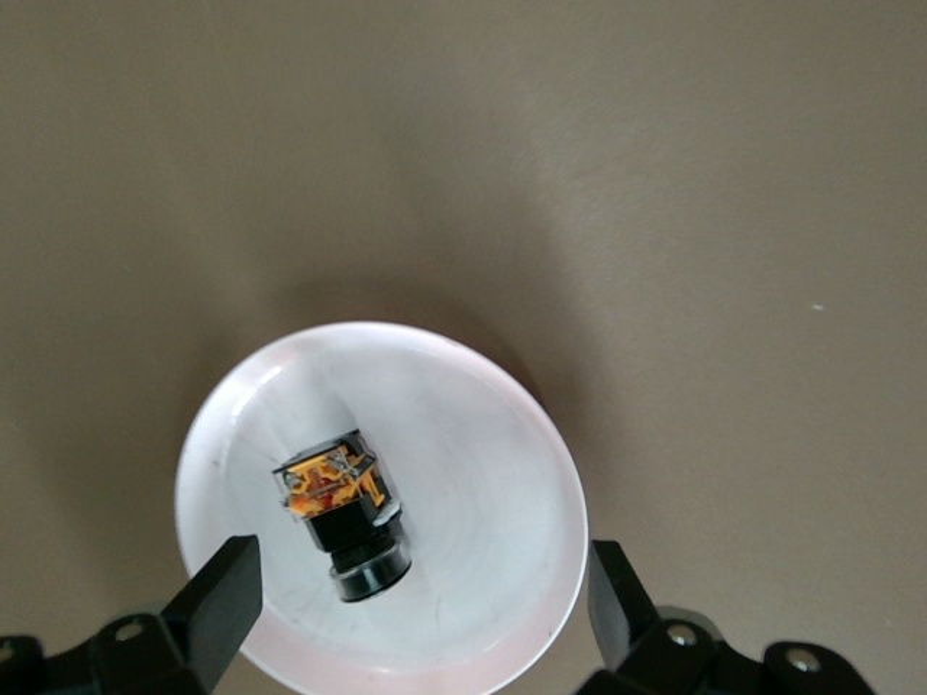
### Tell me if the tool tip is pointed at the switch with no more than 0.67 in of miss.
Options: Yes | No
No

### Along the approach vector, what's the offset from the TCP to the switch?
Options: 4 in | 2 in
2 in

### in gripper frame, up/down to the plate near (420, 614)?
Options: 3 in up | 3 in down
3 in down

